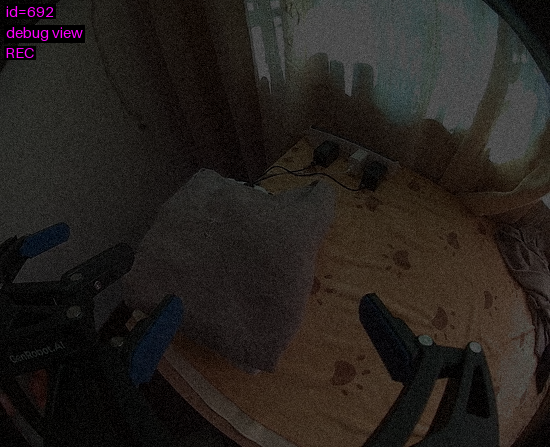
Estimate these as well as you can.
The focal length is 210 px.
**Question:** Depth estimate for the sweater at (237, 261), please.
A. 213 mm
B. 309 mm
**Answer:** A.

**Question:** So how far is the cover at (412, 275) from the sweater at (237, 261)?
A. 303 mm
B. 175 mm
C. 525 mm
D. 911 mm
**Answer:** A.

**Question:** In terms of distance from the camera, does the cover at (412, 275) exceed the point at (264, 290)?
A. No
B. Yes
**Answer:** B.

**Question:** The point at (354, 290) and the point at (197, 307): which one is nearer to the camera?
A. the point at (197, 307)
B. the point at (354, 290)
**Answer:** A.

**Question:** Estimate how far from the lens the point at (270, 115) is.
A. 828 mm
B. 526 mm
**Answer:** B.

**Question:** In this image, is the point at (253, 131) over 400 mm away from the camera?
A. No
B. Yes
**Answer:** B.

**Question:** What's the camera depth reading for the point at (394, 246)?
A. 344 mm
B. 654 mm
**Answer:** A.

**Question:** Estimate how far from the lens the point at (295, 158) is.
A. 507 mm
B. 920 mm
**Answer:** A.

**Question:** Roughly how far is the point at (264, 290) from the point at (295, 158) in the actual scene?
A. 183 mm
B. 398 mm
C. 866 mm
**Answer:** B.

